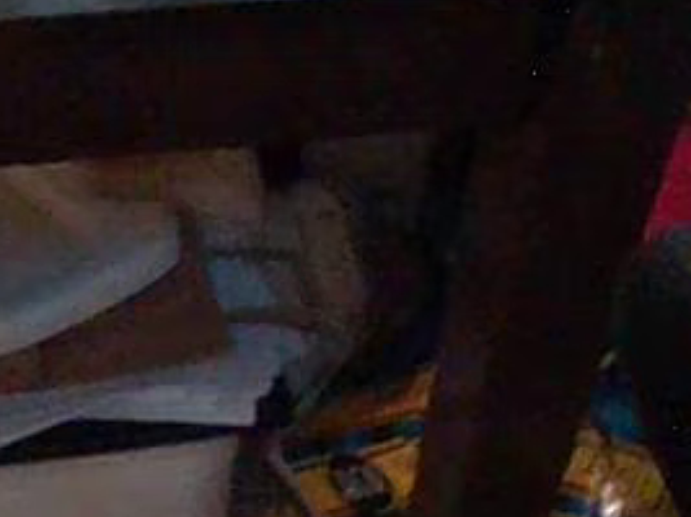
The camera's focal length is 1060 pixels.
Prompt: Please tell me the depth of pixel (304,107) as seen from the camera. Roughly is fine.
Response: Pixel (304,107) sits about 0.39 m away.

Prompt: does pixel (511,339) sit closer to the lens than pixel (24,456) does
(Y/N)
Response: Y

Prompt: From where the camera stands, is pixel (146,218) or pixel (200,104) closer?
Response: Pixel (200,104), it seems.

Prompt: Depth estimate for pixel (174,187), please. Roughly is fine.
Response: I'd say 0.86 m.

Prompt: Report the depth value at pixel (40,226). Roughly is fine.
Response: Depth: 0.82 m.

